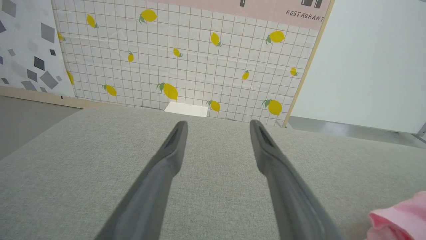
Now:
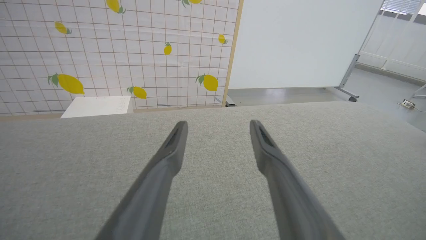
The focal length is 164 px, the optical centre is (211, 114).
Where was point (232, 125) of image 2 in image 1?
[303, 142]
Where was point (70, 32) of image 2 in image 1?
[181, 55]
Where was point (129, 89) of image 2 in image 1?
[208, 102]
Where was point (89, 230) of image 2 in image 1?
[229, 172]
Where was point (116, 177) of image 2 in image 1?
[235, 152]
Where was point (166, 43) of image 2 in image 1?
[245, 70]
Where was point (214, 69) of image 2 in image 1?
[281, 96]
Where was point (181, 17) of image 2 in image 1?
[262, 52]
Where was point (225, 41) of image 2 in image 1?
[296, 73]
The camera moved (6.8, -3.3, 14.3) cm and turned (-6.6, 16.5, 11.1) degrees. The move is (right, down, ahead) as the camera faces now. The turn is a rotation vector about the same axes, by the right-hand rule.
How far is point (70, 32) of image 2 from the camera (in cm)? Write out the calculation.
Match in image 1: (181, 55)
Lens distortion: too large to triangulate
Depth by eye ≈ 56.6 cm
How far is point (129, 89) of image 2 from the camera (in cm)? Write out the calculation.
Match in image 1: (208, 102)
Lens distortion: small
Corrected for the turn = (208, 102) rotated by (6.6, -16.5, -11.1) degrees = (155, 87)
Disparity in x = 155 − 129 = 26 px
Pixels from centre = 155 − 211 = -56 px
Depth = (focal length × move right − pixels from centre × move ahead) ÷ disparity = (164 × 6.8 − (-56) × 14.3) ÷ 26 = (1115.2 − (-800.8)) ÷ 26 = 1916 ÷ 26 = 73.7 cm
